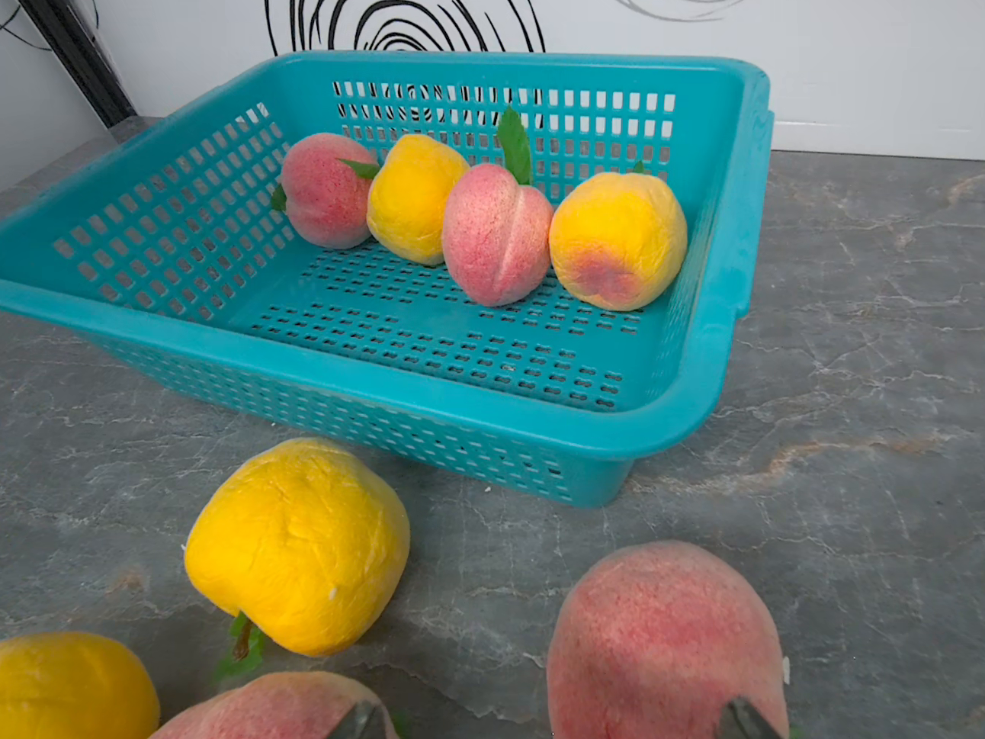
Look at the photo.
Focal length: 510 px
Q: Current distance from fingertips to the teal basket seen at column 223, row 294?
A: approx. 0.355 m
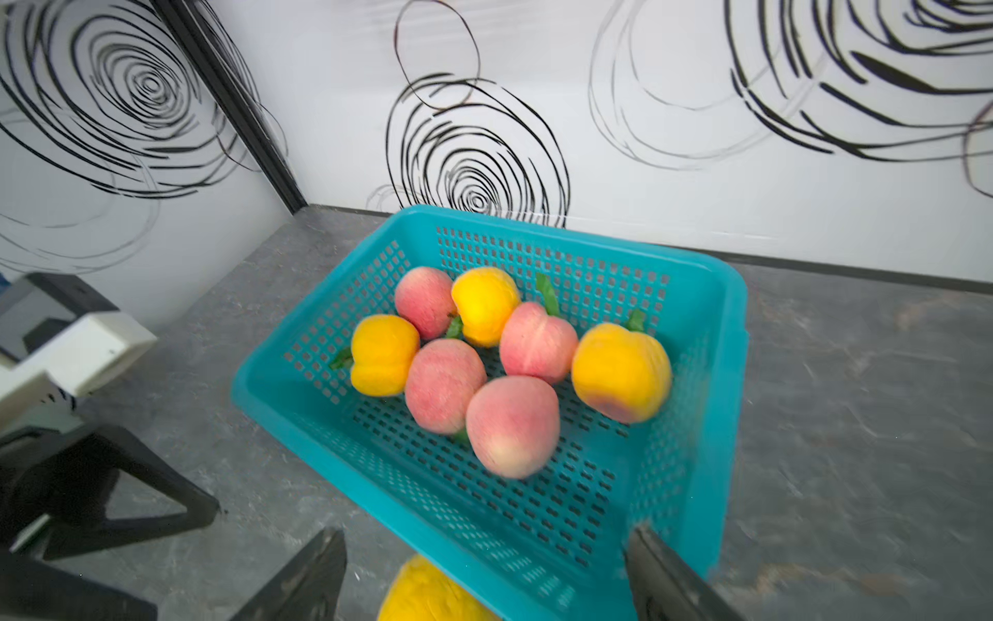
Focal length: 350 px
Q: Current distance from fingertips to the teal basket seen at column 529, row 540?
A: approx. 0.211 m
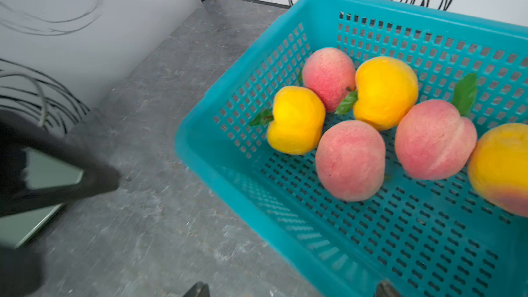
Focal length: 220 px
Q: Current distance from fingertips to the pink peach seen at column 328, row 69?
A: approx. 0.218 m
